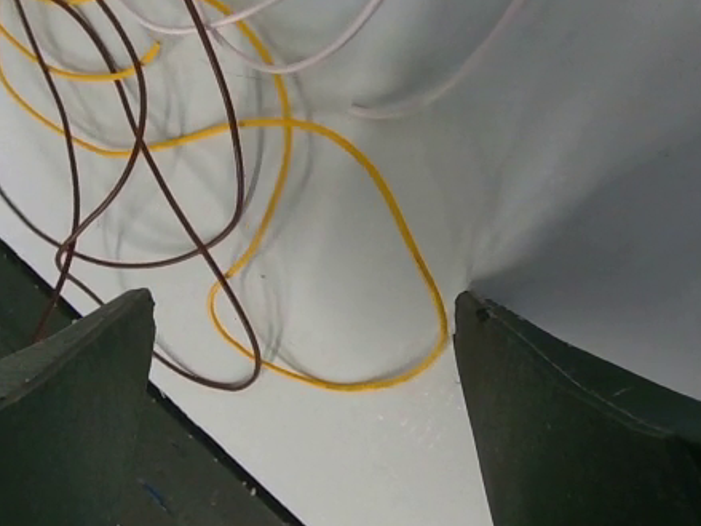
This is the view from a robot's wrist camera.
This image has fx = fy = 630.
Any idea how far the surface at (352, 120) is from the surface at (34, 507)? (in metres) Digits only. 0.104
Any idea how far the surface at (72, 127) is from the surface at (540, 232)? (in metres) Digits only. 0.166
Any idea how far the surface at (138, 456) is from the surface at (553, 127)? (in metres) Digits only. 0.245
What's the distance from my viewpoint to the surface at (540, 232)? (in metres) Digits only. 0.137
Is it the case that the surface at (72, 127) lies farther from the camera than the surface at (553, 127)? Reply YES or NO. YES
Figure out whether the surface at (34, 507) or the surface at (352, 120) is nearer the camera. surface at (34, 507)
